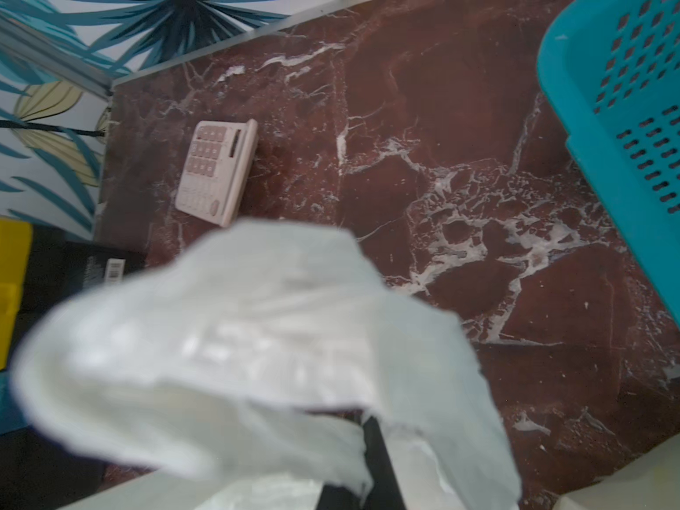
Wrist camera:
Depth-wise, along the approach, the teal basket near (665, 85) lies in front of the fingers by 190 millimeters.
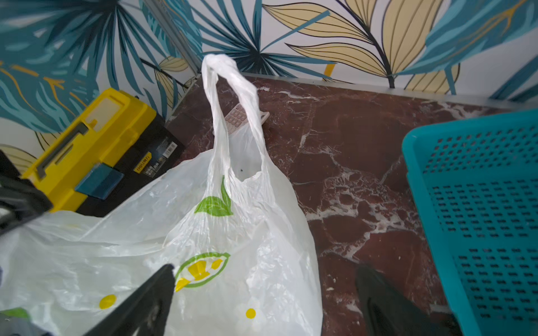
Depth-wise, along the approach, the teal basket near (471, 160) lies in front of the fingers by 202 millimeters.
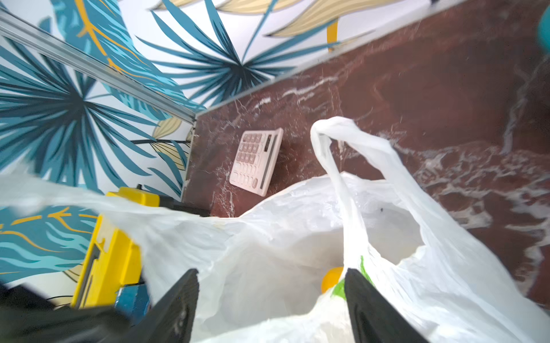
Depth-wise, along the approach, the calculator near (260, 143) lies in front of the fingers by 310 millimeters.
